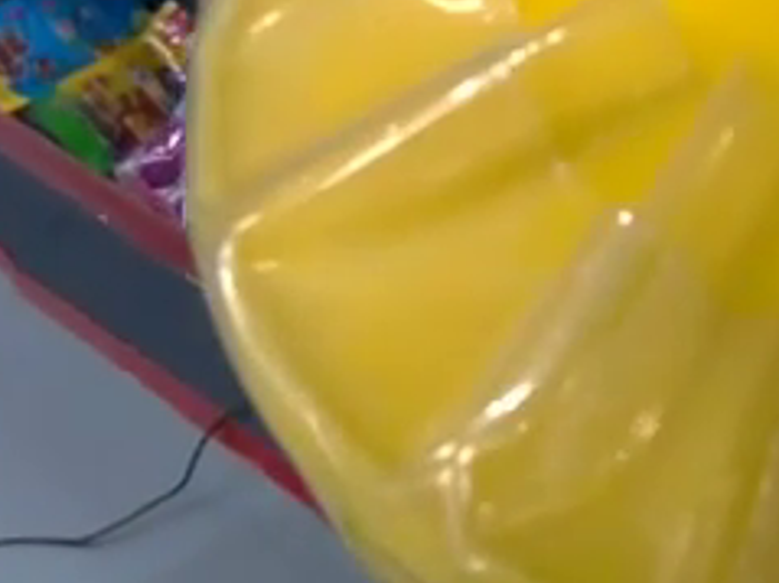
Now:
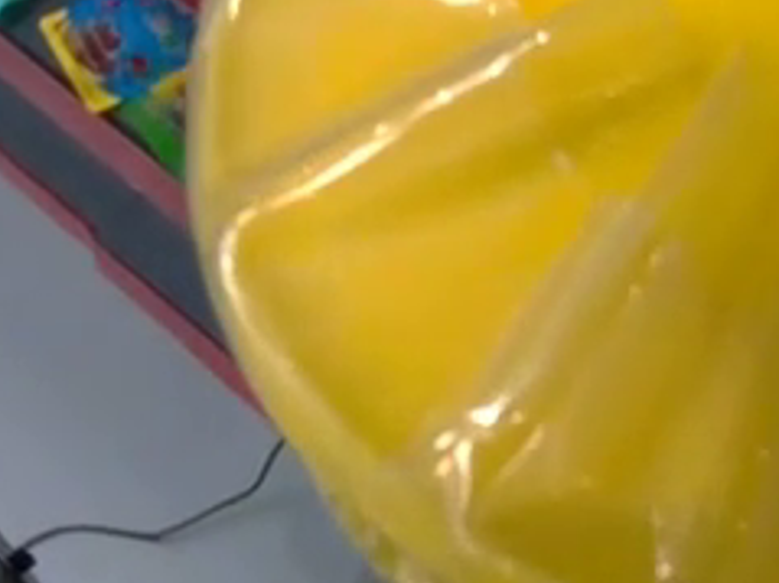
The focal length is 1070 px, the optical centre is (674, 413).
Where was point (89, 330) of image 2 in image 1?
[9, 354]
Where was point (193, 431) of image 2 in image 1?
[117, 440]
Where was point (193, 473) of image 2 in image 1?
[118, 480]
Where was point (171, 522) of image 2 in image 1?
[98, 527]
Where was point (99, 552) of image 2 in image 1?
[23, 562]
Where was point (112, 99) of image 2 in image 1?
[21, 99]
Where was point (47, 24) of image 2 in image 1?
out of view
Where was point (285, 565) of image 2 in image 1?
[212, 558]
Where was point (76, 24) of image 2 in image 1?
out of view
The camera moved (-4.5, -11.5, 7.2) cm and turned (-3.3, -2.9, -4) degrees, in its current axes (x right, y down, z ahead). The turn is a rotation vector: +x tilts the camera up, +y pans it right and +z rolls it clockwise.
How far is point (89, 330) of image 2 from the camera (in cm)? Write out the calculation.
Match in image 1: (9, 354)
Lens distortion: small
Without the rotation = (9, 354) rotated by (3.3, 2.9, 4) degrees = (86, 251)
Parallax in y = 251 - 330 = -79 px
Pixels from centre = 251 - 413 = -162 px
Depth = (focal length * move down - pixels from centre * move ahead) / parallax = (1070 * (-11.5) - (-162) * 7.2) / (-79) = (-12305 - (-1166.4)) / (-79) = -11138.6 / (-79) = 141.0 cm
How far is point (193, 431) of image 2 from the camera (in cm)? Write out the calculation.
Match in image 1: (117, 440)
Lens distortion: small
Without the rotation = (117, 440) rotated by (3.3, 2.9, 4) degrees = (185, 342)
Parallax in y = 342 - 431 = -89 px
Pixels from centre = 342 - 413 = -71 px
Depth = (focal length * move down - pixels from centre * move ahead) / parallax = (1070 * (-11.5) - (-71) * 7.2) / (-89) = (-12305 - (-511.2)) / (-89) = -11793.8 / (-89) = 132.5 cm
